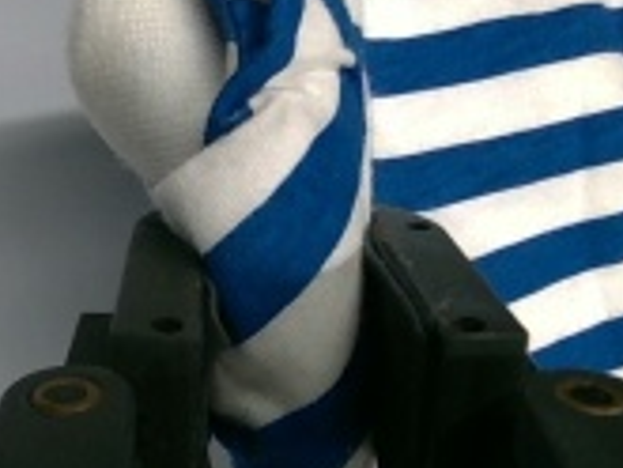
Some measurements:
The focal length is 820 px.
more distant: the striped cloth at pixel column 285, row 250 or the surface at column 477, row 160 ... The surface at column 477, row 160.
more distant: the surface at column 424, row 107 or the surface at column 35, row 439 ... The surface at column 424, row 107.
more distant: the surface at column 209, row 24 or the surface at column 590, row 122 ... The surface at column 590, row 122.
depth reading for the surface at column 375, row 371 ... 9.0 centimeters.
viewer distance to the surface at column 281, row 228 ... 8.3 centimeters.
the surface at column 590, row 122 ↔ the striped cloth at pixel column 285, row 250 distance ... 8.2 centimeters.
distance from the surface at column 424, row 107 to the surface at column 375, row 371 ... 4.9 centimeters.
